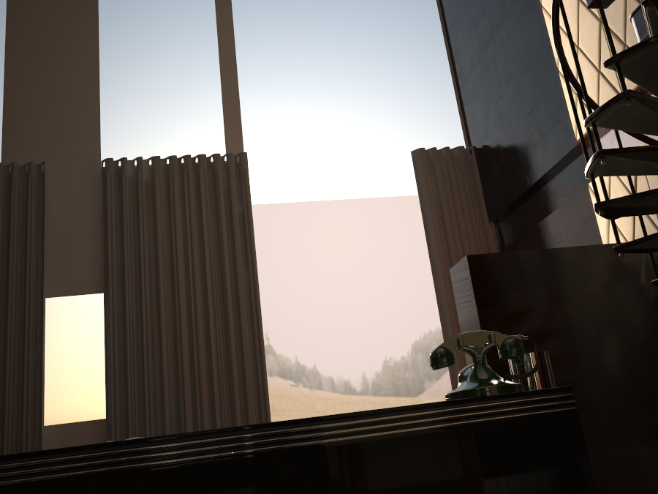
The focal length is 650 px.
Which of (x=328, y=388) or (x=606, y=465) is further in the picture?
(x=328, y=388)

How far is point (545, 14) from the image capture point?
496 centimetres

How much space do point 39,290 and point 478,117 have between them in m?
4.37

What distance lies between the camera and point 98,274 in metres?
5.73

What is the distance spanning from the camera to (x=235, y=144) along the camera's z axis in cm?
630

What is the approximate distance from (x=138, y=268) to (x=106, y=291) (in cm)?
33

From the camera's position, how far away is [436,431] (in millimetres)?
1116

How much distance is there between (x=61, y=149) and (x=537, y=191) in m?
4.31

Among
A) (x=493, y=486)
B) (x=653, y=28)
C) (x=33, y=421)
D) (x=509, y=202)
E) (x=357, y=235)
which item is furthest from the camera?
(x=357, y=235)

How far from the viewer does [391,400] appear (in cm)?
640

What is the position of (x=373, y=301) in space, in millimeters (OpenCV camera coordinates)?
(464, 558, 6684)

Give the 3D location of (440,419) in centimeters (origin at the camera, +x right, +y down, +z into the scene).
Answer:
(19, 30, 112)

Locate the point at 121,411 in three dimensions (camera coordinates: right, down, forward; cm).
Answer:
(-170, 135, 537)

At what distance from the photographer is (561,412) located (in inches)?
45.6

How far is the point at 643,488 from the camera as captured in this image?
3.46 m

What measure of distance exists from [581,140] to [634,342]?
1.38 metres

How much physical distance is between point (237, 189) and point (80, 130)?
62.0 inches

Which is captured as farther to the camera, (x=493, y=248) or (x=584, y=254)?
(x=493, y=248)

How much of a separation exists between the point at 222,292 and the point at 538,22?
3477mm

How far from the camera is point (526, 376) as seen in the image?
1222 millimetres

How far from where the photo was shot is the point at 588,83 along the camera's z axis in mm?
4482

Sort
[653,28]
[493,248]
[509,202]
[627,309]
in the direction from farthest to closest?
[493,248]
[509,202]
[627,309]
[653,28]
